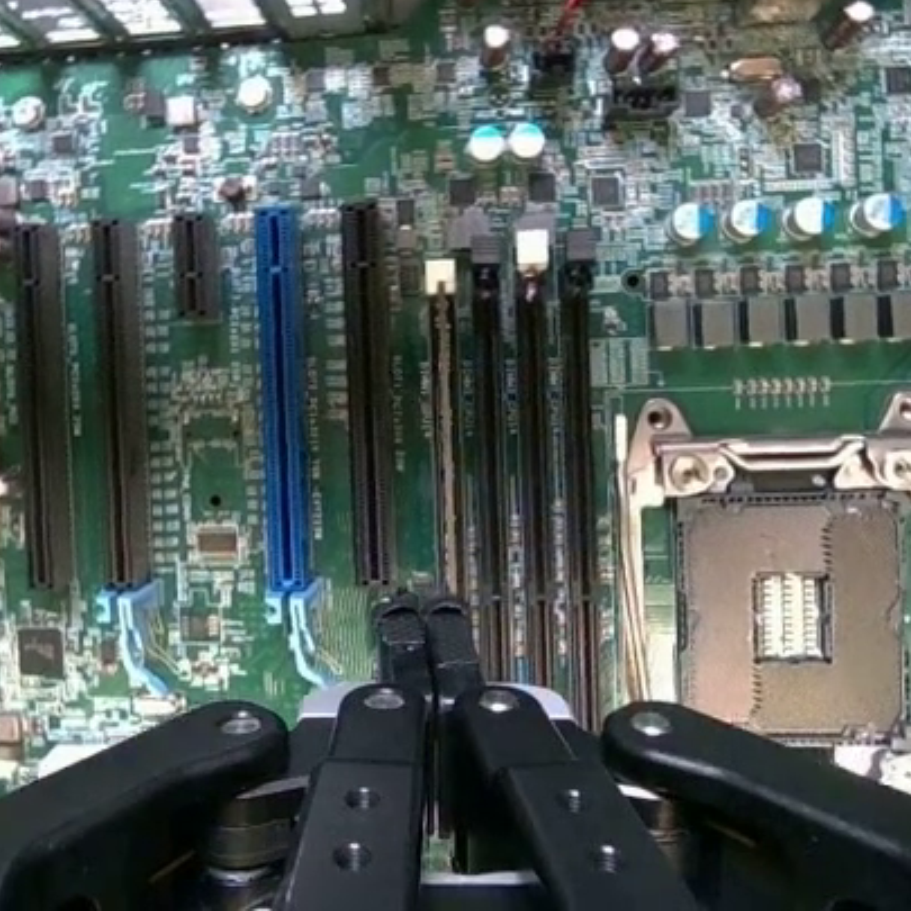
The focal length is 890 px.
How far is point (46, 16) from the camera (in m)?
0.204
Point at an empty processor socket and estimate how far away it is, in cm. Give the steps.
Position in the image: (790, 597)
Edges: (683, 619), (899, 615)
Apparent size = √((899 - 683)² + (619 - 615)²) = 216 px
Actual size ≈ 4.8 cm
Distance from the camera = focal length × actual size / apparent size = 890 × 4.8 / 216 = 19.8 cm
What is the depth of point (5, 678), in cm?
22.8
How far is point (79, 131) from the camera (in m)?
0.224
